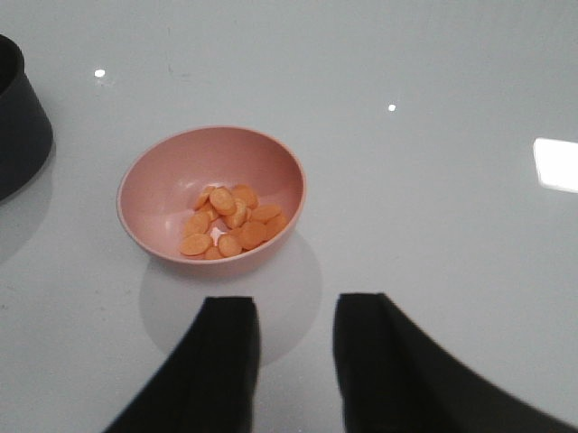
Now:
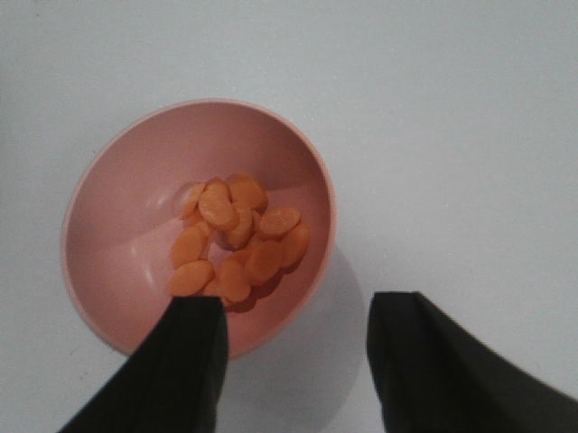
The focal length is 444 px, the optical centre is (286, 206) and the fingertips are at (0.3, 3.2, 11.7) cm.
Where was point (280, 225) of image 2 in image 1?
[266, 215]
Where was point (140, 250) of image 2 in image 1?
[163, 224]
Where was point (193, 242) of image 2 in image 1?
[202, 223]
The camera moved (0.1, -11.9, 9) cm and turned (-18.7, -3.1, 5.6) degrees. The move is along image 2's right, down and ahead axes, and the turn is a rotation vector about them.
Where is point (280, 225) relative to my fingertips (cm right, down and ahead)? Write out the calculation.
In image 1: (266, 215)
Lens distortion: small
Without the rotation = (266, 215) rotated by (18.7, 3.1, -5.6) degrees = (283, 67)
Parallax in y = 67 - 225 = -158 px
Pixels from centre = 67 - 206 = -139 px
Depth = (focal length * move down - pixels from centre * move ahead) / parallax = (444 * (-11.9) - (-139) * 9) / (-158) = (-5283.6 - (-1251)) / (-158) = -4032.6 / (-158) = 25.5 cm
Right of the camera = (x - centre x) * depth / focal length = (280 - 286) * 25.5 / 444 = -0.3 cm
Down from the camera = (y - centre y) * depth / focal length = (225 - 206) * 25.5 / 444 = 1.1 cm
Offset = (right, down, depth) - fingertips = (-0.3, 1.1, 25.5) - (0.3, 3.2, 11.7) = (-0.6, -2.1, 13.8) cm
If I closed now, would that point be between the fingertips? no
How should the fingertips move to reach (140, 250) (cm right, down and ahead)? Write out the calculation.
In image 1: (163, 224)
Lens distortion: small
Without the rotation = (163, 224) rotated by (18.7, 3.1, -5.6) degrees = (180, 88)
Parallax in y = 88 - 250 = -162 px
Pixels from centre = 88 - 206 = -118 px
Depth = (focal length * move down - pixels from centre * move ahead) / parallax = (444 * (-11.9) - (-118) * 9) / (-162) = (-5283.6 - (-1062)) / (-162) = -4221.6 / (-162) = 26.1 cm
Right of the camera = (x - centre x) * depth / focal length = (140 - 286) * 26.1 / 444 = -8.6 cm
Down from the camera = (y - centre y) * depth / focal length = (250 - 206) * 26.1 / 444 = 2.6 cm
Offset = (right, down, depth) - fingertips = (-8.6, 2.6, 26.1) - (0.3, 3.2, 11.7) = (-8.9, -0.6, 14.4) cm
If I closed now, would that point be between the fingertips? no
